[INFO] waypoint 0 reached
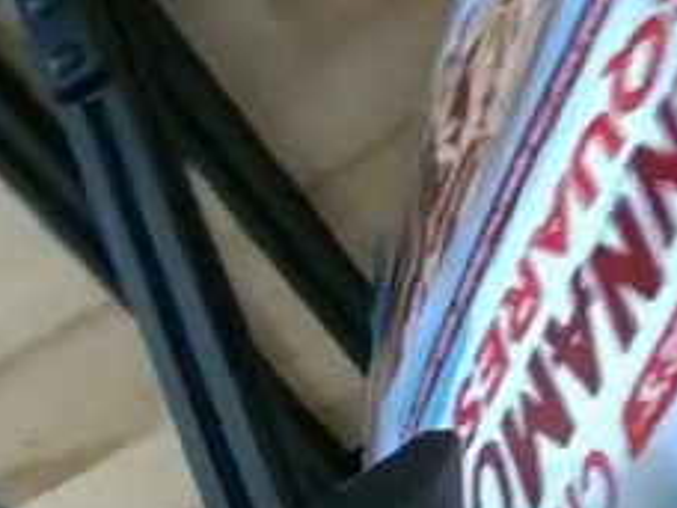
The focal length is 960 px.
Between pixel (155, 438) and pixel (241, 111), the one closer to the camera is pixel (241, 111).
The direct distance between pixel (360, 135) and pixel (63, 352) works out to 15 cm.
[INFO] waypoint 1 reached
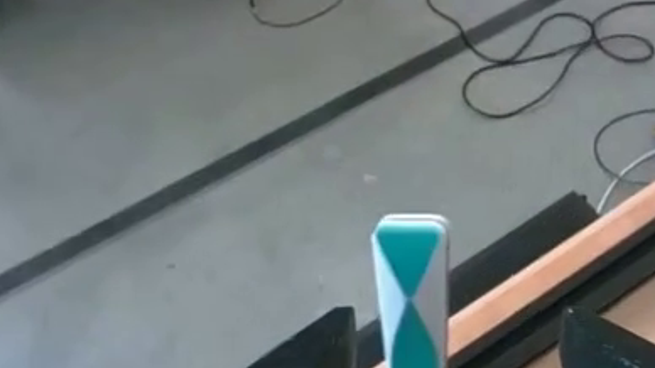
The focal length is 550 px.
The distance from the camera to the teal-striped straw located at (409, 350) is 11 cm.
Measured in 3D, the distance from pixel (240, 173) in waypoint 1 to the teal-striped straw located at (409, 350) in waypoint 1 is 154 cm.
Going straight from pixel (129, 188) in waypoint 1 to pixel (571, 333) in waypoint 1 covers 175 cm.
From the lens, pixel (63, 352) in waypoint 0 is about 41 cm away.
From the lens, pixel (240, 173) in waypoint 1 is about 163 cm away.
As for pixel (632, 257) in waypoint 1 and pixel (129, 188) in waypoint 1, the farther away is pixel (129, 188) in waypoint 1.
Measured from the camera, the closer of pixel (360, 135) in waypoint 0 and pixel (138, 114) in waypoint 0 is pixel (138, 114) in waypoint 0.
